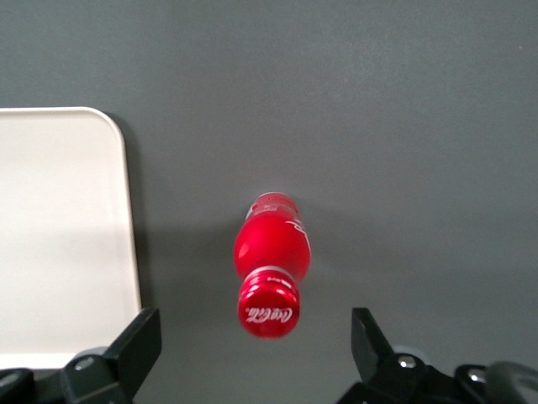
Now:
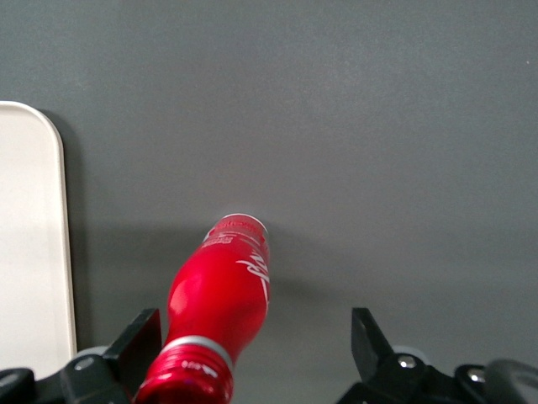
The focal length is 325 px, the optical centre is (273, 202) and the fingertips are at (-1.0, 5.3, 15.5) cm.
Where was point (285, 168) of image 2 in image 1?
[311, 151]
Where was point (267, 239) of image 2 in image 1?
[300, 212]
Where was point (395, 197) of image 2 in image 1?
[407, 171]
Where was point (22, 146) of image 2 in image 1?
[91, 144]
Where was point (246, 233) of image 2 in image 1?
[287, 205]
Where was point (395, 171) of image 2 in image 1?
[406, 149]
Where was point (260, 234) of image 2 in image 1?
[296, 206]
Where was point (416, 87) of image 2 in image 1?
[422, 75]
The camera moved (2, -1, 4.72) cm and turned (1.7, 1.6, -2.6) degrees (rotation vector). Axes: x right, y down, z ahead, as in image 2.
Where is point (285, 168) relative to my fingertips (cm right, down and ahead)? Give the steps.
In image 1: (311, 151)
Lens distortion: small
With the camera's turn undone = (311, 151) rotated by (-1.7, -1.6, 2.6) degrees = (304, 163)
Parallax in x = 304 - 285 = 19 px
Pixels from centre = 304 - 273 = 31 px
Depth = (focal length × move right - pixels from centre × move ahead) / parallax = (325 × 2 - 31 × 4.72) / 19 = (650 - 146.32) / 19 = 503.68 / 19 = 26.5 cm
Right of the camera = (x - centre x) × depth / focal length = (285 - 273) × 26.5 / 325 = 1.0 cm
Down from the camera = (y - centre y) × depth / focal length = (168 - 202) × 26.5 / 325 = -2.8 cm
Offset = (right, down, depth) - fingertips = (1.0, -2.8, 26.5) - (-1.0, 5.3, 15.5) = (2.0, -8.1, 11.0) cm
Would the fingertips close on that exact spot? no
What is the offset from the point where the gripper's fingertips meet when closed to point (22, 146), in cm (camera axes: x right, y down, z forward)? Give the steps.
In image 1: (91, 144)
Lens distortion: small
With the camera's turn undone = (91, 144) rotated by (-1.7, -1.6, 2.6) degrees = (83, 145)
Parallax in x = 83 - 22 = 61 px
Pixels from centre = 83 - 273 = -190 px
Depth = (focal length × move right - pixels from centre × move ahead) / parallax = (325 × 2 - (-190) × 4.72) / 61 = (650 - (-896.8)) / 61 = 1546.8 / 61 = 25.4 cm
Right of the camera ≈ -19.9 cm
Down from the camera ≈ -4.5 cm
Offset = (right, down, depth) - fingertips = (-19.9, -4.5, 25.4) - (-1.0, 5.3, 15.5) = (-18.9, -9.8, 9.9) cm
Would the fingertips close on that exact spot? no
